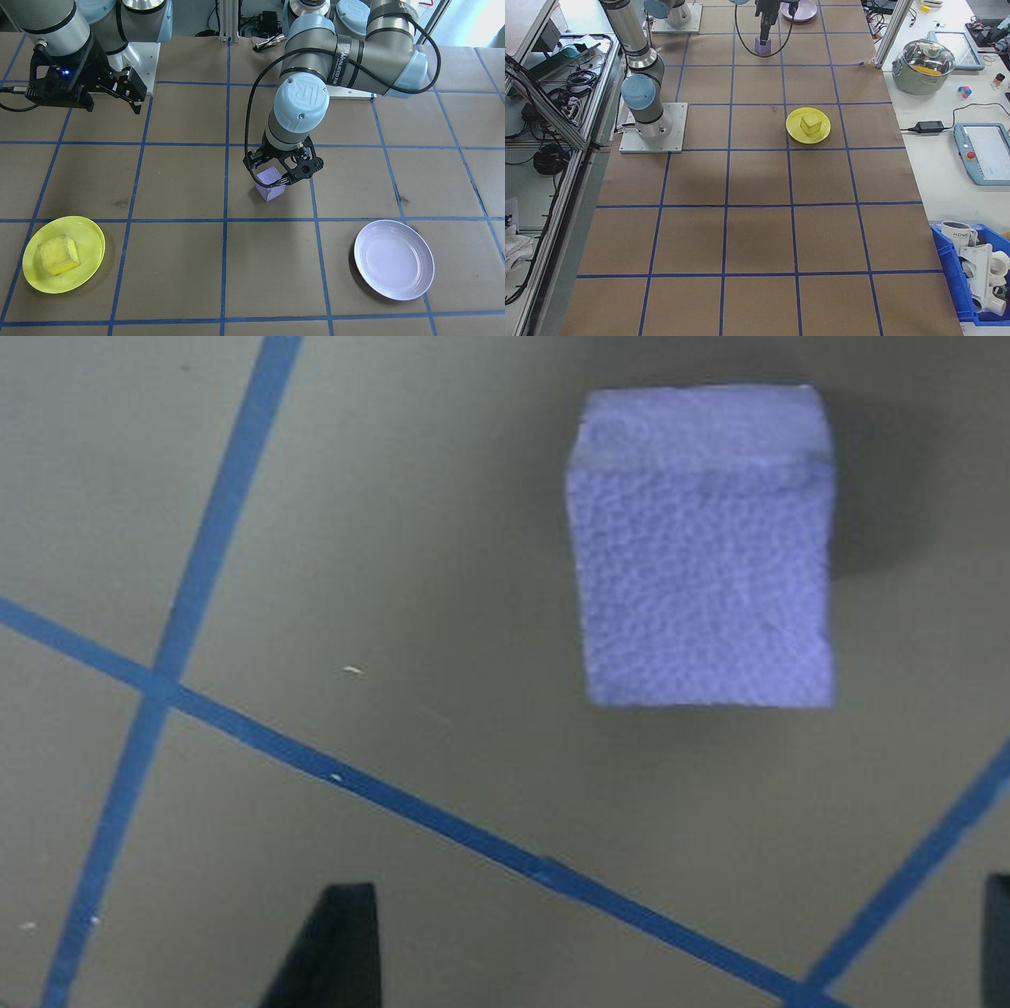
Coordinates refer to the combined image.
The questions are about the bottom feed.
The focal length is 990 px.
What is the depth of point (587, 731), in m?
0.303
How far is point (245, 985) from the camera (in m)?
0.371
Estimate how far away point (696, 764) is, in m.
0.303
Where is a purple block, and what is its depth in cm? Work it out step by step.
Location: (705, 548)
Opposite edges: (572, 546), (828, 546)
Size in pixels = 828 − 572 = 256 px
Physical size ≈ 5.3 cm
Depth = focal length × physical size ÷ size in pixels = 990 × 5.3 ÷ 256 = 20.5 cm
